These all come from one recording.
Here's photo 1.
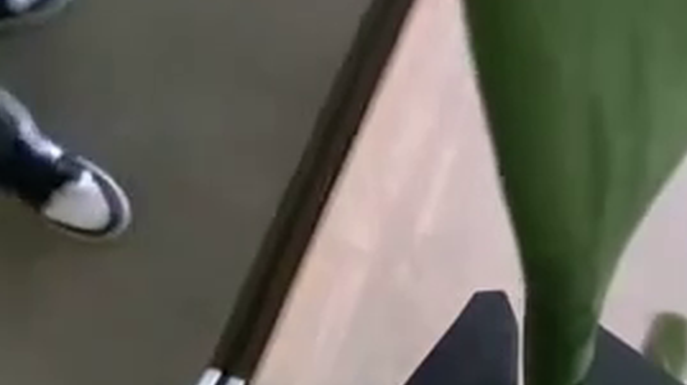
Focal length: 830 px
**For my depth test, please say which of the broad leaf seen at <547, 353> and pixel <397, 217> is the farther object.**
I'd go with pixel <397, 217>.

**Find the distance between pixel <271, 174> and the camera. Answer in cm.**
Somewhere near 130.2 centimeters.

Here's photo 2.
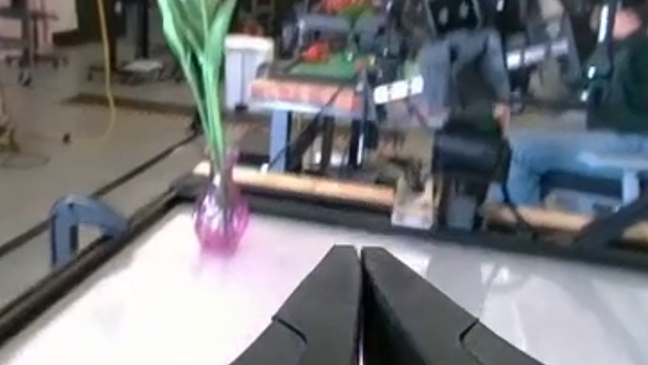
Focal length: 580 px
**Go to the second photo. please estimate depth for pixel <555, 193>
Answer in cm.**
211.6 centimeters, roughly.

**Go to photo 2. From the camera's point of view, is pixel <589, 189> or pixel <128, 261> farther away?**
Farther: pixel <589, 189>

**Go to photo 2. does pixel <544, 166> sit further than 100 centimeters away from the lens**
yes

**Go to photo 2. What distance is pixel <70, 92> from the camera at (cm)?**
509.5 centimeters from the camera.

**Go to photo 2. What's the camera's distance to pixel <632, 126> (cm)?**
The depth is 190.9 centimeters.

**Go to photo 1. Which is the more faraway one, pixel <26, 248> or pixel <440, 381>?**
Pixel <26, 248> is the more distant one.

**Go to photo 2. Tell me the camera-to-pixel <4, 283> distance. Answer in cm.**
Looks like 215.9 centimeters.

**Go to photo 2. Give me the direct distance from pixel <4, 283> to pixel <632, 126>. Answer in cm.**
I'd say 229.7 centimeters.

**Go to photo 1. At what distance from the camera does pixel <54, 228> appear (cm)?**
Approximately 131.0 centimeters.

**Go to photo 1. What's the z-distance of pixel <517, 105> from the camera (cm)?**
Around 7.1 centimeters.

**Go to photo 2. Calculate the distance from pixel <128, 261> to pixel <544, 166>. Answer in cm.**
My estimate is 177.5 centimeters.

